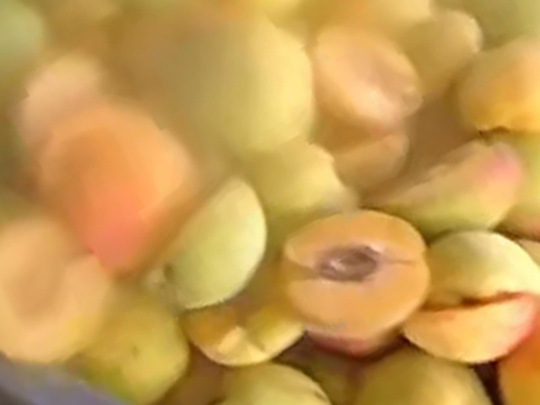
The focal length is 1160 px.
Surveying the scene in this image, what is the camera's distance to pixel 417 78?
56.3 centimetres

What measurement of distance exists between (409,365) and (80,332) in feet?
0.464

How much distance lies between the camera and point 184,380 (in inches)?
19.75

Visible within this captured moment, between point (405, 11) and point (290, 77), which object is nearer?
point (290, 77)

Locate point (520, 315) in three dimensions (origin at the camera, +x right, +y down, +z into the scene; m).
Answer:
(0.102, 0.046, 0.487)

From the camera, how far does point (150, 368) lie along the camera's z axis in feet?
1.639

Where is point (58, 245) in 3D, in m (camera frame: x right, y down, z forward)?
(-0.090, 0.018, 0.489)

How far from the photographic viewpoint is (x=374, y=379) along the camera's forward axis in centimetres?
50.8

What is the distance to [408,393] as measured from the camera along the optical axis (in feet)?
1.633

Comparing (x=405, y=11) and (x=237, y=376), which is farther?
(x=405, y=11)

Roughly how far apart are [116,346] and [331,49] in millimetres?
176

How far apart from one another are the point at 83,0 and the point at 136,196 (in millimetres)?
144

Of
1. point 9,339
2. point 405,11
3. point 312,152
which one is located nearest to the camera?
point 9,339

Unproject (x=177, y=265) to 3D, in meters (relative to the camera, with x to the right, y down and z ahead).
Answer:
(-0.038, 0.026, 0.480)

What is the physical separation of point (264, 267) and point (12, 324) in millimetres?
111

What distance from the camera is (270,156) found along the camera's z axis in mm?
518

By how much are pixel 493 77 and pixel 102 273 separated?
215 mm

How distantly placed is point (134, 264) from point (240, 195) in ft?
0.183

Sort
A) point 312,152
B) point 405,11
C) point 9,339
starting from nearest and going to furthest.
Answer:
point 9,339 → point 312,152 → point 405,11

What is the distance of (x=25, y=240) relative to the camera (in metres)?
0.495

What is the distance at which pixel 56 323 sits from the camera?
47.8 centimetres

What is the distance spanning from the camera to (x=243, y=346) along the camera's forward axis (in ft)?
1.626
